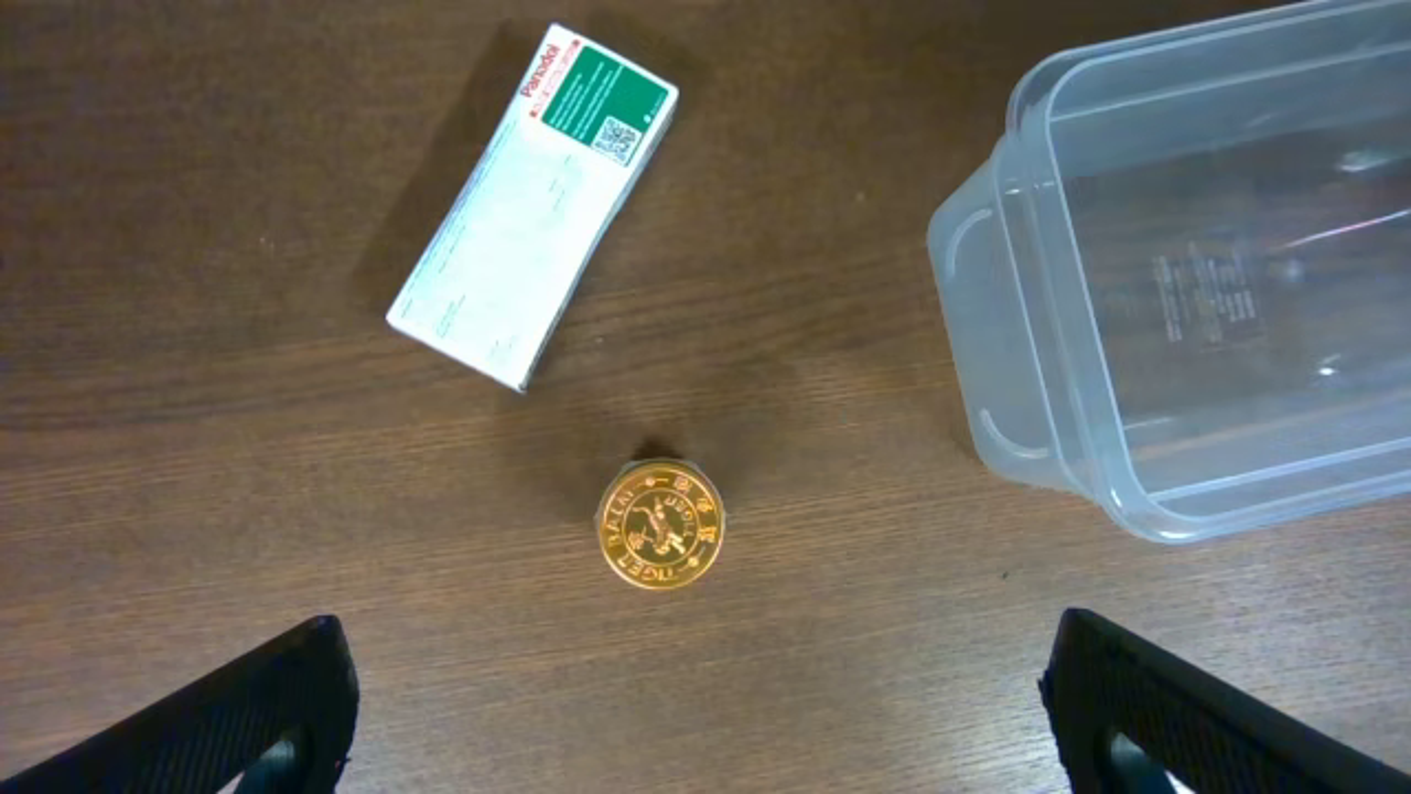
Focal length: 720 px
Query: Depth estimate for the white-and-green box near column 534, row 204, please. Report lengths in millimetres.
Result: 244
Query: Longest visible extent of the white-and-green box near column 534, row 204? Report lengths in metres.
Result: 0.120
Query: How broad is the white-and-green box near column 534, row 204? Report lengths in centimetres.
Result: 4.9
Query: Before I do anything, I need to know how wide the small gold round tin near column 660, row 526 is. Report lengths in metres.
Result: 0.038
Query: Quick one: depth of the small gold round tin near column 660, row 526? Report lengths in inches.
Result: 8.5
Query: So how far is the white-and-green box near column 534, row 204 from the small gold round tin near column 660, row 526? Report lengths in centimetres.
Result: 11.7
